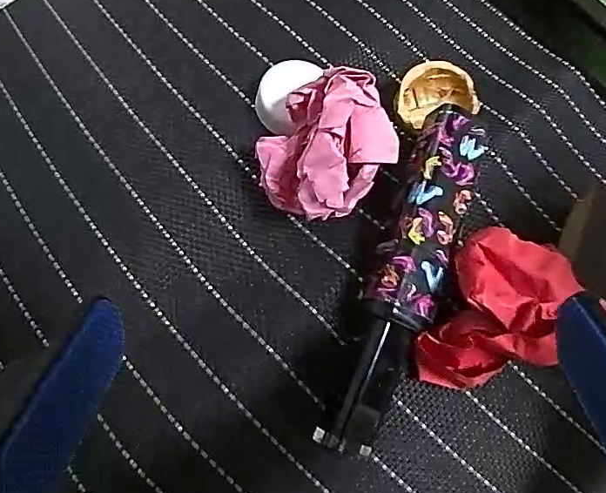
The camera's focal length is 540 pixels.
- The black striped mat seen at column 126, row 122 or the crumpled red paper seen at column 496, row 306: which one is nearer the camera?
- Pretty sure it's the crumpled red paper.
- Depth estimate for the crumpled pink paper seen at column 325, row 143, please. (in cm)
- It's roughly 16.6 cm from the lens.
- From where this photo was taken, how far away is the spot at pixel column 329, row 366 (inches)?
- Its depth is about 7.3 in.
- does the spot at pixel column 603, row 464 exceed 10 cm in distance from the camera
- Yes.
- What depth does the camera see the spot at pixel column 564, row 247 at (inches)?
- Somewhere near 7.5 in.
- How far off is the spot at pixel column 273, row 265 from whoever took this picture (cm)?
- Estimated at 19.5 cm.
